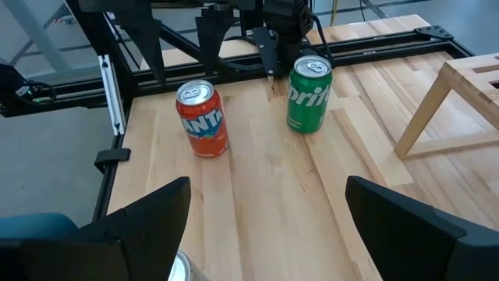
[request] left/right + up/down from the gripper's centerline to the white can at column 181, row 269
Measure in inches. A rough figure will do.
[reply] 2 left, 4 down
[request] left/right + up/down from the gripper's centerline to the can lid at column 313, row 65
Measure in inches. A rough figure will do.
[reply] 3 right, 1 up
[request] does the gripper need to shift right to line up with the red can at column 198, row 104
Write 1 for yes and 0 for no.
[reply] 0
